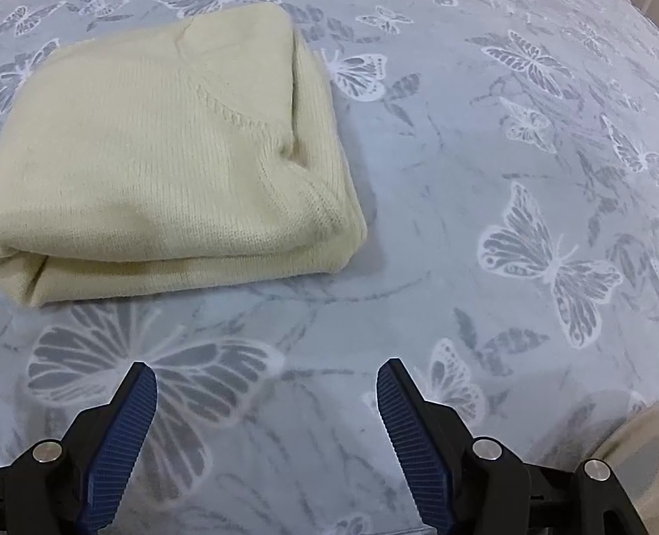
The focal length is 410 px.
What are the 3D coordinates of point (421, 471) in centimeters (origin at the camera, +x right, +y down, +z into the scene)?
(2.2, 4.6, 8.4)

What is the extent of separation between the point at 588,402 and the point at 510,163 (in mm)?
200

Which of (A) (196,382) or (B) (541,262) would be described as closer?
(A) (196,382)

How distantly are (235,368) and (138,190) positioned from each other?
0.361 feet

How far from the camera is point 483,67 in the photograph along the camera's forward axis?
0.390 meters

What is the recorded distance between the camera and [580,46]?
19.03 inches

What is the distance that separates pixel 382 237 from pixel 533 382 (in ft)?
0.457

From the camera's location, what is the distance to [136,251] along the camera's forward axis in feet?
0.634

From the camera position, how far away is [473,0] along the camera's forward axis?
0.491m

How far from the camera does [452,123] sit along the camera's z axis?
0.335 meters

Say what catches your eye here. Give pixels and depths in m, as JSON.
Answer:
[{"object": "bed sheet", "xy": [497, 101], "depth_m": 0.360}]

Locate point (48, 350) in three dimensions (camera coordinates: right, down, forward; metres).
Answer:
(-0.172, 0.053, 0.207)

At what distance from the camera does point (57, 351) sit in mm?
208

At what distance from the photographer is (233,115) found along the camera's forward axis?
0.742 ft

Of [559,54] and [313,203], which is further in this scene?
[559,54]

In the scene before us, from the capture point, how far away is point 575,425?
0.220 metres

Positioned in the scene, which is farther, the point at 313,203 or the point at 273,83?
the point at 273,83

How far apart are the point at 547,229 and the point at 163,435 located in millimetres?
304
